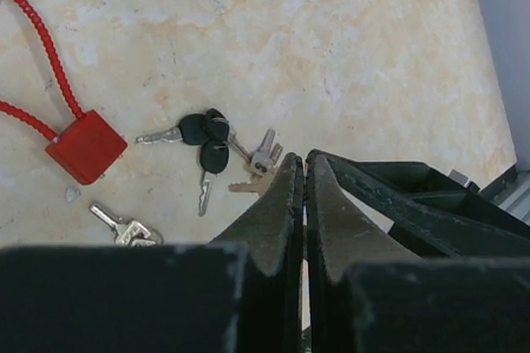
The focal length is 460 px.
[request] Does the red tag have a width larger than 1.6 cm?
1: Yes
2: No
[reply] 1
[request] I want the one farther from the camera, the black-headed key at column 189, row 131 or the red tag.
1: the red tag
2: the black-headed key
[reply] 2
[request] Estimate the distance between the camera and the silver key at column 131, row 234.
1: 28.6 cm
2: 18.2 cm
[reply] 1
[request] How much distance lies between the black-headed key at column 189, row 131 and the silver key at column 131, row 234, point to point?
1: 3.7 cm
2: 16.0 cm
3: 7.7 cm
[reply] 3
